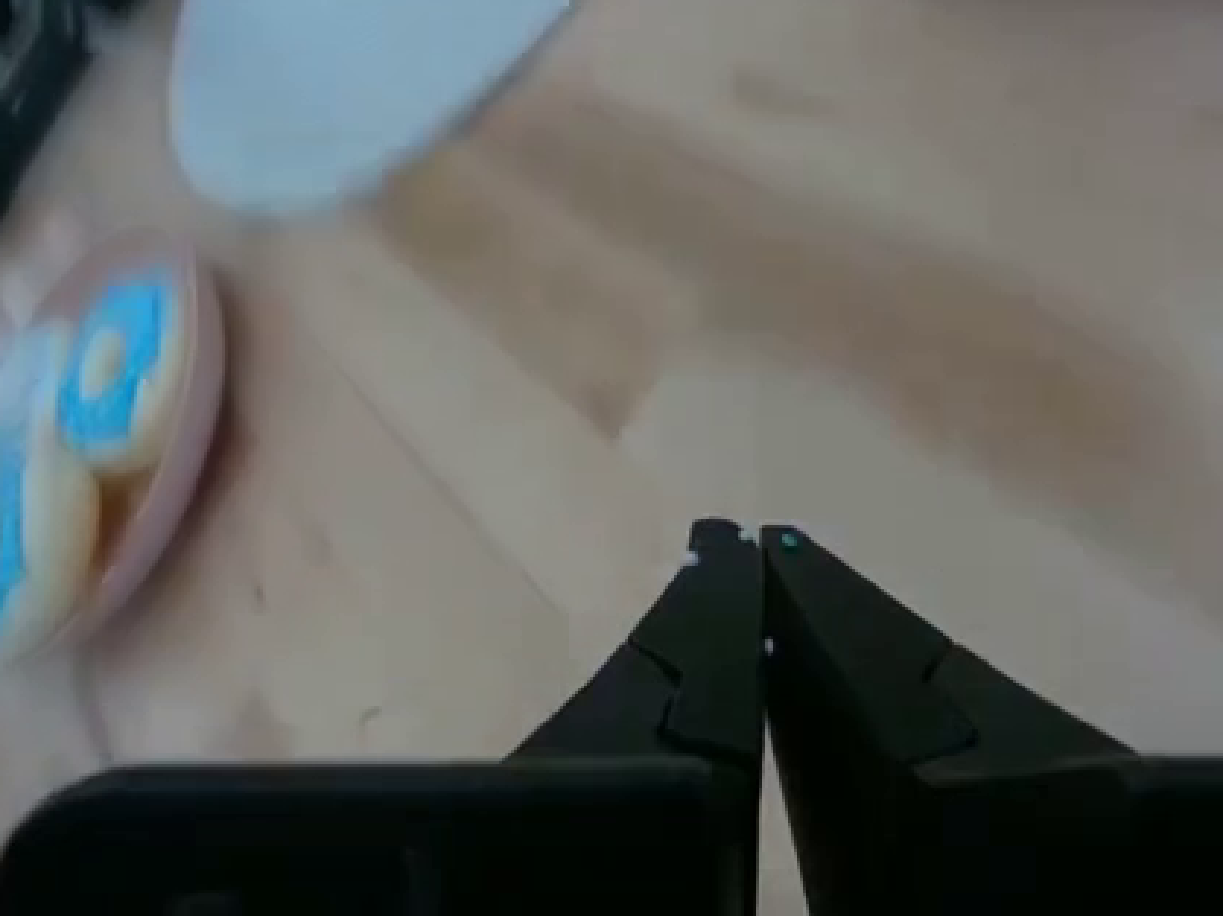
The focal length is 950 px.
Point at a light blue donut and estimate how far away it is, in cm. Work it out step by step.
Location: (132, 304)
Edges: (78, 449), (147, 276)
Size in pixels = sqrt((147 - 78)^2 + (449 - 276)^2) = 186 px
Physical size ≈ 7.4 cm
Depth = focal length * physical size / size in pixels = 950 * 7.4 / 186 = 37.8 cm
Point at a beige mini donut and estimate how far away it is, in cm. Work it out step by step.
Location: (24, 546)
Edges: (3, 658), (43, 446)
Size in pixels = sqrt((43 - 3)^2 + (658 - 446)^2) = 216 px
Physical size ≈ 8.0 cm
Depth = focal length * physical size / size in pixels = 950 * 8.0 / 216 = 35.2 cm
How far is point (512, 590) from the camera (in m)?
0.260
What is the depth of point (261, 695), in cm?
30.8
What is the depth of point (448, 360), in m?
0.306
